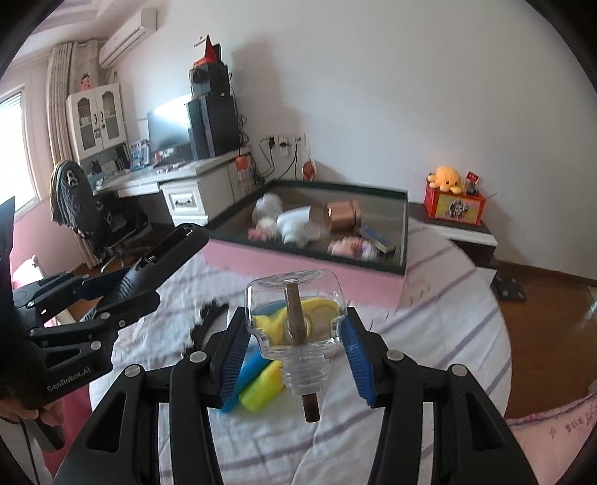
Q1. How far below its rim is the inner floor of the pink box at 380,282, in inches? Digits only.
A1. 1.9

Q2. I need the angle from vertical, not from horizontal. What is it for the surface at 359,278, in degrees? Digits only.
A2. 2

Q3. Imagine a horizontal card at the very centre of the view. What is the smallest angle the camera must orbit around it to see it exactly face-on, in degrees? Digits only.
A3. 58

